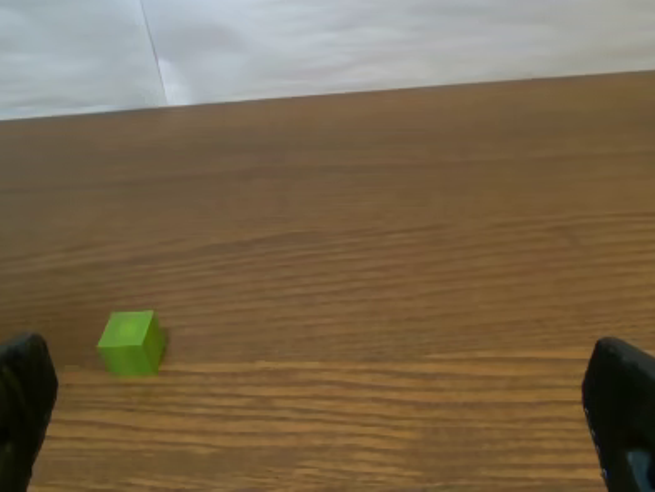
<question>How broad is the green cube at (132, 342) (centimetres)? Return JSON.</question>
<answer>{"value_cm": 4}</answer>
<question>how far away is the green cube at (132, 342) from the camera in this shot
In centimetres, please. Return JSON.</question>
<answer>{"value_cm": 30}</answer>
